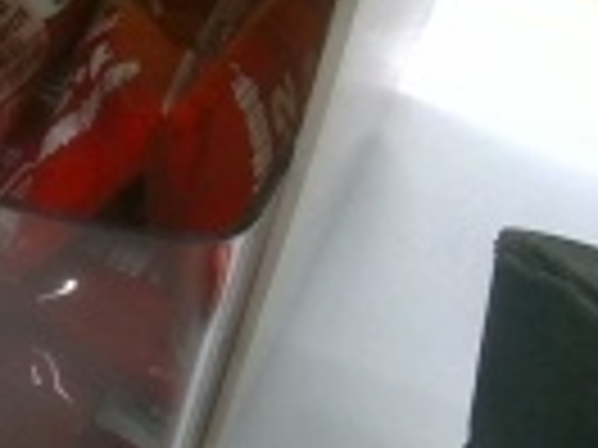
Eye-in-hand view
**Which lies at the greater depth: the spot at 378,237 or the spot at 319,70?**
the spot at 378,237

**From where this photo was taken, how far away is the spot at 409,296? Spell it out.**
twenty-one centimetres

**Estimate the camera's range to the spot at 423,305. Spell it out.**
twenty-one centimetres

**Could you estimate how far the spot at 509,29 is from the camera? Spell it out.**
thirty centimetres

